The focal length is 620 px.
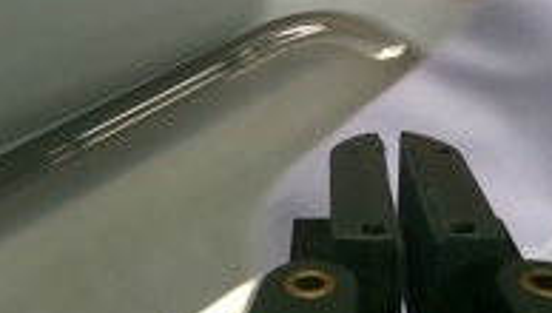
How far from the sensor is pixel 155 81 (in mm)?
186

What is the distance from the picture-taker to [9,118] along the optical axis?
16.0cm

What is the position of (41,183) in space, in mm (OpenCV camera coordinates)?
(-61, 7, 165)

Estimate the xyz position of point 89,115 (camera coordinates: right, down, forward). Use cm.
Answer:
(-5.2, -1.2, 17.6)

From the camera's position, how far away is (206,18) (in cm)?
18.2

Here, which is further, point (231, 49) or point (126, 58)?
point (231, 49)

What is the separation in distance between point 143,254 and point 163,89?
0.172 feet

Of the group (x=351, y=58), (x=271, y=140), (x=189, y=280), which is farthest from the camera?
(x=351, y=58)

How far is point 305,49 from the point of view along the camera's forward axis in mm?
201

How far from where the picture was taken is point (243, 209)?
0.167m

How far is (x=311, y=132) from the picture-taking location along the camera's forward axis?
18.3 centimetres

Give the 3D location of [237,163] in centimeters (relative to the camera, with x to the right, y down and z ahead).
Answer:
(-1.0, 0.2, 17.5)

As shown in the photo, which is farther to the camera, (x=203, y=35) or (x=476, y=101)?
(x=203, y=35)

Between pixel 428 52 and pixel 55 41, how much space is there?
4.69 inches

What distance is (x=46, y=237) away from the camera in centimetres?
15.7

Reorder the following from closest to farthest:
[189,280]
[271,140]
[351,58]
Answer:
[189,280] < [271,140] < [351,58]

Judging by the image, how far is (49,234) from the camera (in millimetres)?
158

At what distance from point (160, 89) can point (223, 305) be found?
0.225 feet

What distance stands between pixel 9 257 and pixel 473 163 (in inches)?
4.72

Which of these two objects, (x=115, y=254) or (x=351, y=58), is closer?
(x=115, y=254)

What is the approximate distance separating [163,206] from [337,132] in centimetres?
5.2

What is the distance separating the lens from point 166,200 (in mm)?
166
